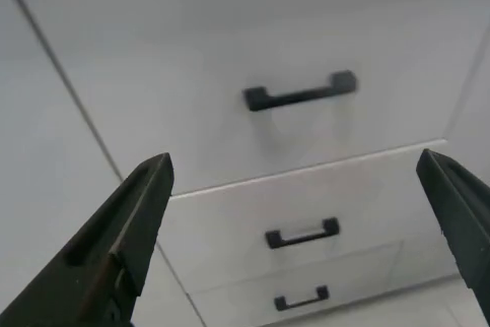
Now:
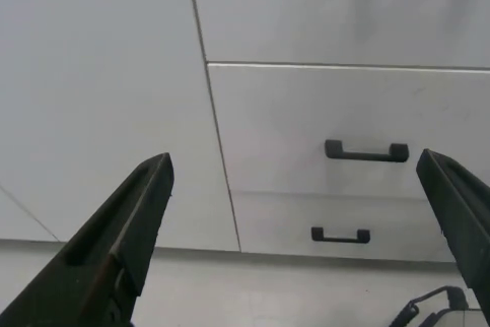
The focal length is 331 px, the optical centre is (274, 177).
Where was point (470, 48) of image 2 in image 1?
[355, 146]
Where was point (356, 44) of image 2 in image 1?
[266, 164]
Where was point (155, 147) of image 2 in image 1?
hidden
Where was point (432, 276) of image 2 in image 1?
[392, 305]
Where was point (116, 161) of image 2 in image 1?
hidden
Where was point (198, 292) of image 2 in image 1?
out of view
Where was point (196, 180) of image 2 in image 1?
[153, 293]
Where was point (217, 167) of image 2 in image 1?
[171, 278]
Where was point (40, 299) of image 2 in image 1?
on the gripper
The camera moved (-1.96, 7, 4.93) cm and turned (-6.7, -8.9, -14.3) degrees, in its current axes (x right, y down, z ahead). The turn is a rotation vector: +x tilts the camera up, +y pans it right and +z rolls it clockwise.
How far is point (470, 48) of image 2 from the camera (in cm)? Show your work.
Same point in image 1: (355, 146)
Lens distortion: small
Corrected for the turn = (355, 146) rotated by (6.7, 8.9, 14.3) degrees = (424, 133)
Shift in y = 133 - 48 = 85 px
Pixels from centre = 133 - 177 = -44 px
Depth = (focal length * move down - pixels from centre * move ahead) / shift = (331 * 7 - (-44) * 4.93) / 85 = (2317 - (-216.92)) / 85 = 2533.92 / 85 = 29.8 cm
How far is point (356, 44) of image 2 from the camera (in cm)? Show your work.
Same point in image 1: (266, 164)
Lens distortion: small
Corrected for the turn = (266, 164) rotated by (6.7, 8.9, 14.3) degrees = (326, 130)
Shift in y = 130 - 44 = 86 px
Pixels from centre = 130 - 177 = -47 px
Depth = (focal length * move down - pixels from centre * move ahead) / shift = (331 * 7 - (-47) * 4.93) / 86 = (2317 - (-231.71)) / 86 = 2548.71 / 86 = 29.6 cm
